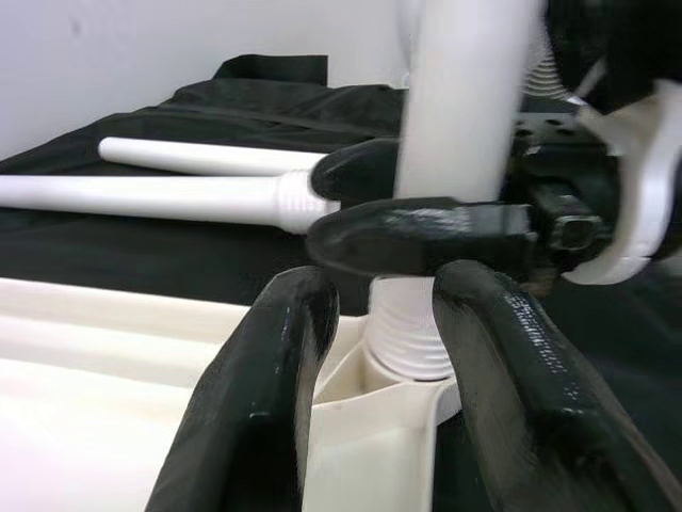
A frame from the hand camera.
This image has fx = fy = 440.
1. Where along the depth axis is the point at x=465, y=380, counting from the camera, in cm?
8.0 centimetres
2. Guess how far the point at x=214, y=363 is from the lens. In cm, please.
6.8 centimetres
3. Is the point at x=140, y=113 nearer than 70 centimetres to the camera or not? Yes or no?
yes
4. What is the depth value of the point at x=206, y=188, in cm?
36.2 centimetres
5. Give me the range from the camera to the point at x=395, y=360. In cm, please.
19.9 centimetres
